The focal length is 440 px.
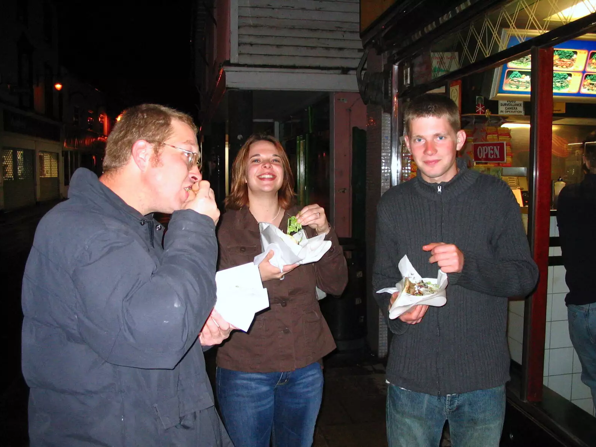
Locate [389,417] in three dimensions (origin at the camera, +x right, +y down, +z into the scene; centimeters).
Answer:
(51, 107, 242)

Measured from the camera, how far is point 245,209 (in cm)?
277

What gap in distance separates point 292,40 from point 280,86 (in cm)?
77

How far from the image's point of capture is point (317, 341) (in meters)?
2.60

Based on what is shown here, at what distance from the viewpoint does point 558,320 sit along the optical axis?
3894 mm

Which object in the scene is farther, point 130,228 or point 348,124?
point 348,124

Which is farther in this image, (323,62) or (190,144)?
(323,62)

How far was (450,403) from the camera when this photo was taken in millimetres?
2209

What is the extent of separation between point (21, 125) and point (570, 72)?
1084 inches

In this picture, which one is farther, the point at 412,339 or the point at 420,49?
the point at 420,49

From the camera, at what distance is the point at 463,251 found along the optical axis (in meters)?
2.17

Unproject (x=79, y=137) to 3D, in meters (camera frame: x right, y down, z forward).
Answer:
(-17.27, -6.84, 34.76)

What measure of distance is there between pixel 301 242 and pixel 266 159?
0.63 m

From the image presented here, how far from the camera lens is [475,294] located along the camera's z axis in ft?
7.13

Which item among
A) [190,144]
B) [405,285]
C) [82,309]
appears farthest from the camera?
[405,285]

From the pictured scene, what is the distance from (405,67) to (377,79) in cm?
44

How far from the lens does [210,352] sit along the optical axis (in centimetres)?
577

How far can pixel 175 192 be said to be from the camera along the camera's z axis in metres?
1.70

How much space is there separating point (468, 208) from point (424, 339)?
2.32 feet

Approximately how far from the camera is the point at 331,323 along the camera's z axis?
568cm

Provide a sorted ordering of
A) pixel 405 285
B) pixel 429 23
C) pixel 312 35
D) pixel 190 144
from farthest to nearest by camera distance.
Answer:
pixel 312 35 > pixel 429 23 > pixel 405 285 > pixel 190 144

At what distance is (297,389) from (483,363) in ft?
3.40

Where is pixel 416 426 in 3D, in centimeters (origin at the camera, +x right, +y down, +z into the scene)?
(61, 105, 227)
